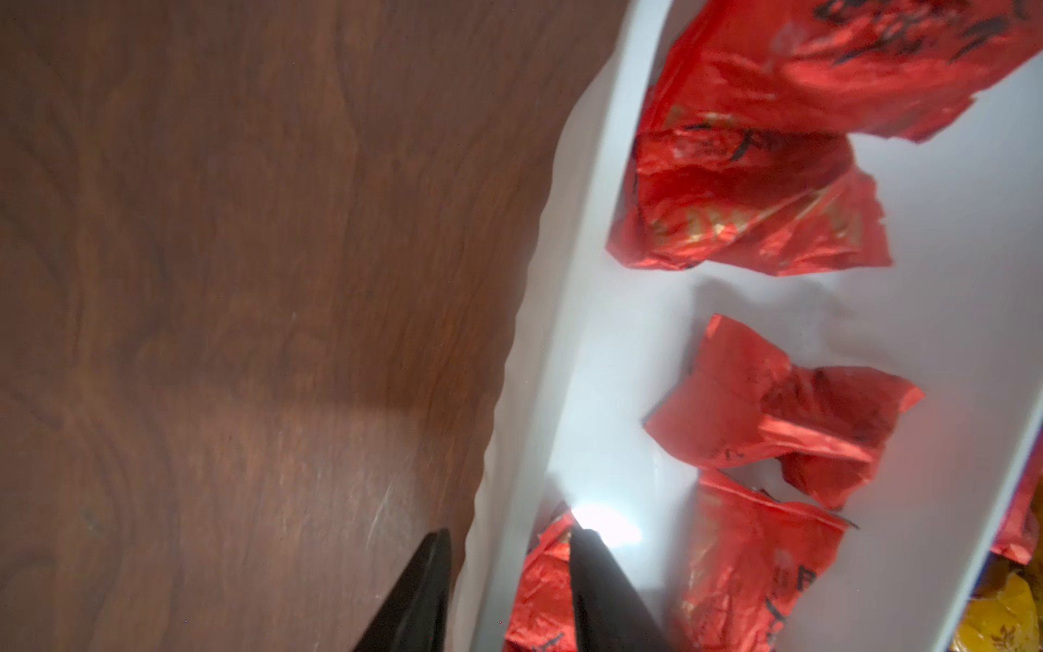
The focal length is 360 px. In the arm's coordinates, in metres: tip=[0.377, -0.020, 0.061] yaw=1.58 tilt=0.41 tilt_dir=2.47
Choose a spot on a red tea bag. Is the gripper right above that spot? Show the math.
Red tea bag: pixel (541, 628)
Where the gripper would land: (485, 451)
Offset right in the image ≈ 0.017 m
Offset up in the image ≈ -0.061 m
Image right, in the arm's axes = (cos(yaw), sin(yaw)) = (cos(1.58), sin(1.58)) = (-0.009, 1.000)
Image up, in the arm's axes = (-sin(yaw), cos(yaw)) = (-1.000, -0.009)
Move = offset right * image right + offset up * image up = 0.017 * (-0.009, 1.000) + (-0.061) * (-1.000, -0.009) = (0.061, 0.018) m
Target = tip + move = (0.377, -0.020) + (0.061, 0.018) = (0.438, -0.002) m
Length of the move = sqrt(0.061^2 + 0.018^2) = 0.064 m
Lined up (within 0.02 m)? 0.064 >= 0.02, so no
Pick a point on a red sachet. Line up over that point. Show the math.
Red sachet: pixel (751, 408)
Where the gripper would land: (485, 451)
Offset right in the image ≈ 0.088 m
Offset up in the image ≈ 0.019 m
Image right, in the arm's axes = (cos(yaw), sin(yaw)) = (cos(1.58), sin(1.58)) = (-0.009, 1.000)
Image up, in the arm's axes = (-sin(yaw), cos(yaw)) = (-1.000, -0.009)
Move = offset right * image right + offset up * image up = 0.088 * (-0.009, 1.000) + 0.019 * (-1.000, -0.009) = (-0.020, 0.088) m
Target = tip + move = (0.377, -0.020) + (-0.020, 0.088) = (0.357, 0.068) m
Length of the move = sqrt((-0.020)^2 + 0.088^2) = 0.090 m
Lined up before the move (within 0.02 m)? 0.090 >= 0.02, so no
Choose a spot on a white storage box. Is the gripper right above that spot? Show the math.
White storage box: pixel (614, 351)
Where the gripper would land: (485, 451)
Offset right in the image ≈ 0.050 m
Offset up in the image ≈ 0.035 m
Image right, in the arm's axes = (cos(yaw), sin(yaw)) = (cos(1.58), sin(1.58)) = (-0.009, 1.000)
Image up, in the arm's axes = (-sin(yaw), cos(yaw)) = (-1.000, -0.009)
Move = offset right * image right + offset up * image up = 0.050 * (-0.009, 1.000) + 0.035 * (-1.000, -0.009) = (-0.035, 0.050) m
Target = tip + move = (0.377, -0.020) + (-0.035, 0.050) = (0.342, 0.030) m
Length of the move = sqrt((-0.035)^2 + 0.050^2) = 0.061 m
Lined up (within 0.02 m)? 0.061 >= 0.02, so no
